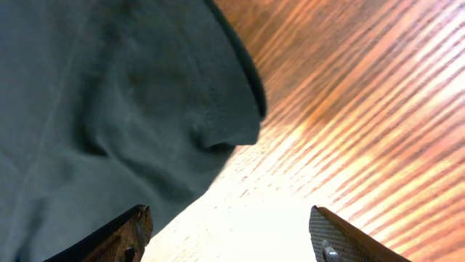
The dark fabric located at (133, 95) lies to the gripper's left.
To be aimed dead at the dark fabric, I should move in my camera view up.
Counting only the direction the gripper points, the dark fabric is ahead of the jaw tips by five centimetres.
